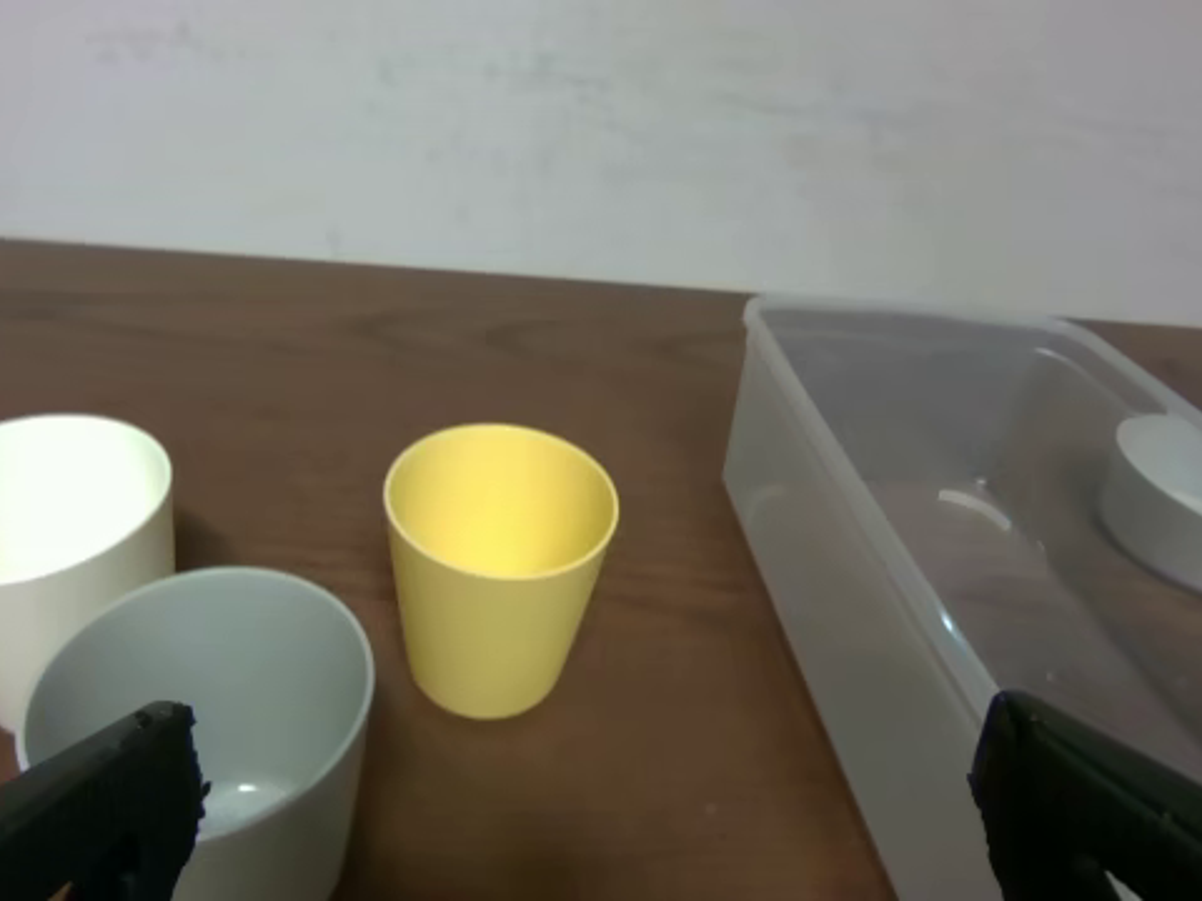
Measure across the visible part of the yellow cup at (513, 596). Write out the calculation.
Actual size ≈ 10.2 cm
Endpoints: (490, 424), (529, 707)
Size in the image = √((529 − 490)² + (707 − 424)²) = 286 px
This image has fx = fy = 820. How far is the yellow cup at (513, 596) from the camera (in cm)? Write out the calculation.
Depth = focal length × actual size / size in the image = 820 × 10.2 / 286 = 29.2 cm
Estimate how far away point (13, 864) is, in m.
0.070
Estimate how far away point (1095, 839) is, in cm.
6.7
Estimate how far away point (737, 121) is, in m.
0.556
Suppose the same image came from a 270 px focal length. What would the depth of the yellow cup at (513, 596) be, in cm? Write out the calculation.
Depth = focal length × actual size / size in the image = 270 × 10.2 / 286 = 9.6 cm
